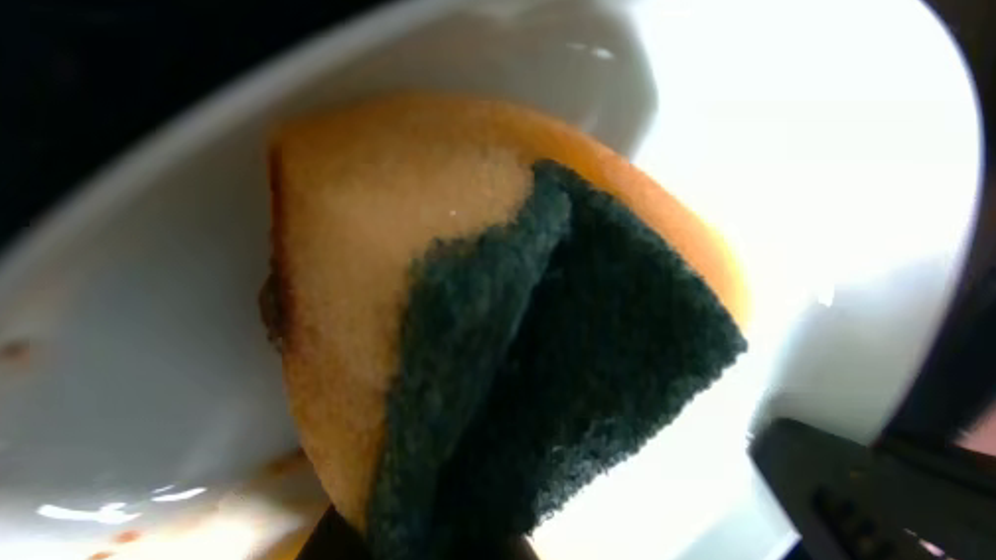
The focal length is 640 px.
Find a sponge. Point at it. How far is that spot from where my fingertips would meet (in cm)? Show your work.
Where the fingertips would meet: pixel (406, 494), depth ≈ 9.5 cm
Sponge: pixel (507, 332), depth ≈ 7.6 cm
Forward = object depth - fingertip depth = 7.6 - 9.5 = -1.9 cm
Right of the fingertips ≈ 1.2 cm
Down from the fingertips ≈ -2.6 cm
Total distance = sqrt(forward^2 + right^2 + down^2) = sqrt((-1.9)^2 + 1.2^2 + (-2.6)^2) = 3.4 cm
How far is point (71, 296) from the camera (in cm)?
7.7
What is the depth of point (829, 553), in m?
0.137
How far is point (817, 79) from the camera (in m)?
0.110
